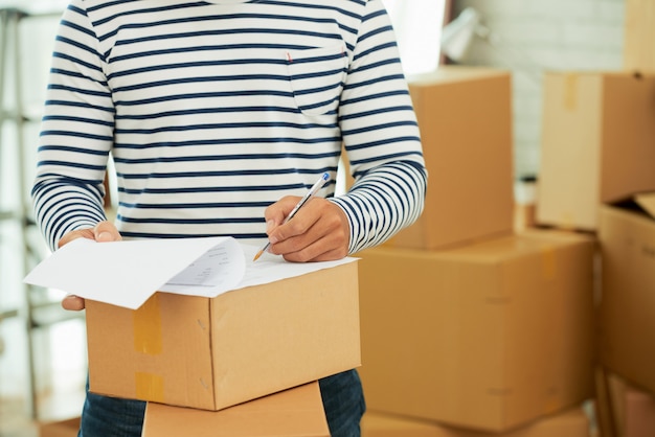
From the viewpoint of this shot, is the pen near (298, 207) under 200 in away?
Yes.
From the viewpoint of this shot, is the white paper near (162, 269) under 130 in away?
Yes.
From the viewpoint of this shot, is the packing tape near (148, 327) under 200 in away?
Yes.
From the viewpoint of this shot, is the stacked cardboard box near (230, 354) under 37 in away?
No.
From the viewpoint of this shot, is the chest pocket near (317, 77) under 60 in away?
No.
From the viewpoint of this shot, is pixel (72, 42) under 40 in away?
No.
